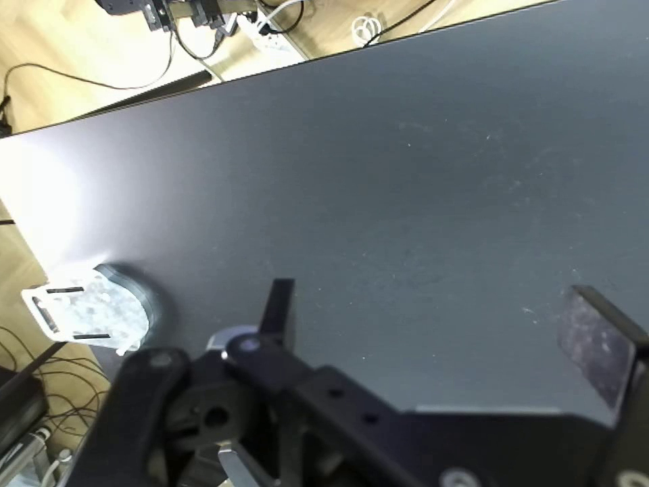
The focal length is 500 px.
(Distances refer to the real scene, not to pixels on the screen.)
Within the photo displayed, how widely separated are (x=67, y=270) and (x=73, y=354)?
1674 mm

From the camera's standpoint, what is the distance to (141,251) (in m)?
0.89

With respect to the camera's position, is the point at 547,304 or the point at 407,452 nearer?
the point at 407,452

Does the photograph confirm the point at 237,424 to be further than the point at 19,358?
No

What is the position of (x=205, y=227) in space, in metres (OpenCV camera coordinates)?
(-0.195, -0.026, 0.816)

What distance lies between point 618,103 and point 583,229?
16.3 cm

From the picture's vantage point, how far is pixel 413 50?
0.59 m

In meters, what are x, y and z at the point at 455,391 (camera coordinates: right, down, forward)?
(0.222, 0.250, 0.831)

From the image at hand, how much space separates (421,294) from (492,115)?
0.29 meters

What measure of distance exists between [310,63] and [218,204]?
0.27 metres

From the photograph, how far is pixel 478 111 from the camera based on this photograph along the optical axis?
1.978 feet

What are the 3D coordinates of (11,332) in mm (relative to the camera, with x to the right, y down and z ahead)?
(-1536, 437, 2476)

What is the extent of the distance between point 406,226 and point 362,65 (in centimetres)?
22.9

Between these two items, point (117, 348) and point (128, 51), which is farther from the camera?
point (128, 51)

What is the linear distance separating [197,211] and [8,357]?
236.5cm

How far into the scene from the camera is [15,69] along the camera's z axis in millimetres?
1768

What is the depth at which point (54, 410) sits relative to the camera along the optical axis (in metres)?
2.70

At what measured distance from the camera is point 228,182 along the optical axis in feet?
2.50

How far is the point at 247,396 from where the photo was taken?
112mm

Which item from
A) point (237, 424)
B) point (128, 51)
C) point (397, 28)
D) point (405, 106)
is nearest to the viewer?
point (237, 424)

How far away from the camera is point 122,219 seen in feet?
2.82

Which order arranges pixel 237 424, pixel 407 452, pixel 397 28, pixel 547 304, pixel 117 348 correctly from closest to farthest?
pixel 407 452 → pixel 237 424 → pixel 547 304 → pixel 117 348 → pixel 397 28

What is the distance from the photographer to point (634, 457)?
7.3cm
